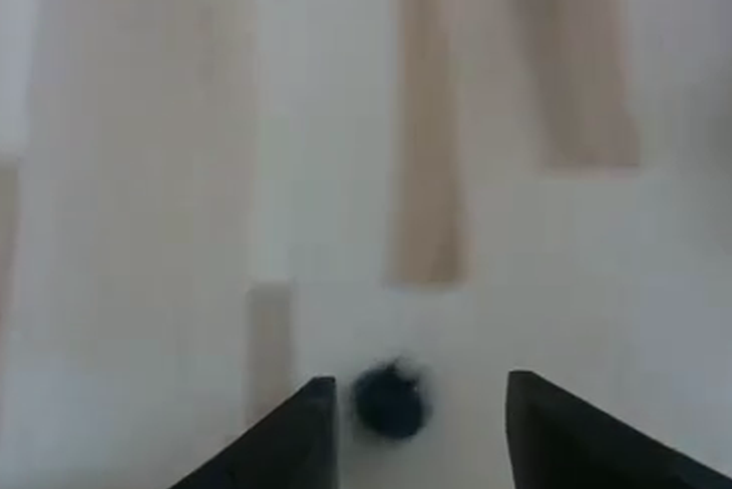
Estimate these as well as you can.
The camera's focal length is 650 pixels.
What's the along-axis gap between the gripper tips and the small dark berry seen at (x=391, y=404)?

1.3 cm

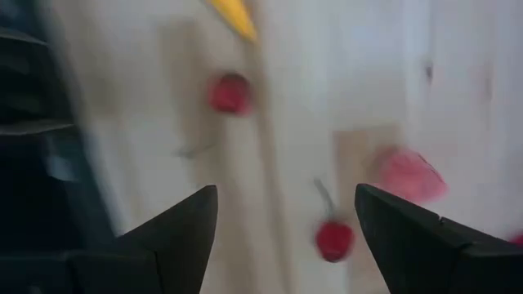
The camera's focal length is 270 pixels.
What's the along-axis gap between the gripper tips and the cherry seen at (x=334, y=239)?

2.6 cm

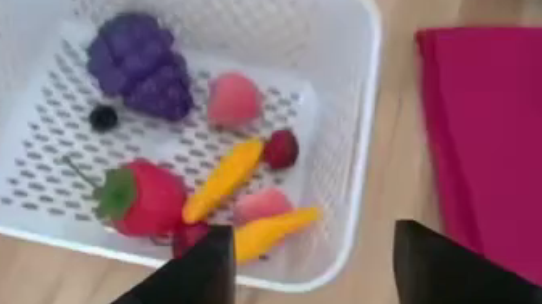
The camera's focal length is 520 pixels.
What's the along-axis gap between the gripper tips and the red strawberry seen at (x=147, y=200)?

13.5 cm

